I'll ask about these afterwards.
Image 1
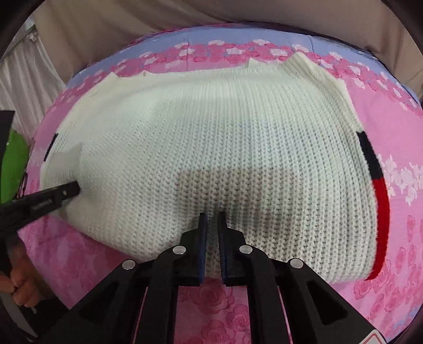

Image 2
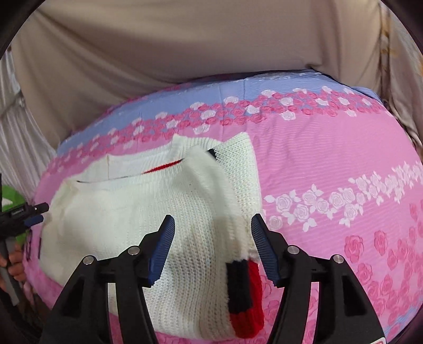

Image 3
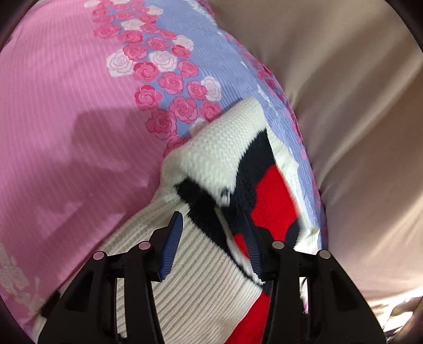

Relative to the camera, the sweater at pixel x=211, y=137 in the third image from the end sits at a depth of 0.128 meters.
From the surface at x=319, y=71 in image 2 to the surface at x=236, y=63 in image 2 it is 0.293 meters.
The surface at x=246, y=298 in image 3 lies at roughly 0.160 meters from the camera.
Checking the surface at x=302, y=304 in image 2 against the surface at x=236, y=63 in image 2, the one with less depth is the surface at x=302, y=304 in image 2.
